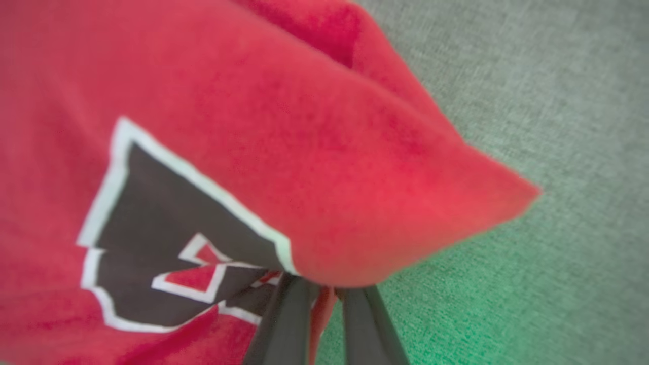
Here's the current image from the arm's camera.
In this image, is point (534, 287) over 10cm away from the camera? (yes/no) no
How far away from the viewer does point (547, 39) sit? 6.4cm
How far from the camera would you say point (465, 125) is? 6.7cm
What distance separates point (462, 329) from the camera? 7.4cm
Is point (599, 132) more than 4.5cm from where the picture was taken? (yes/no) yes
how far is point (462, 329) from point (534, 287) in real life 2.4cm
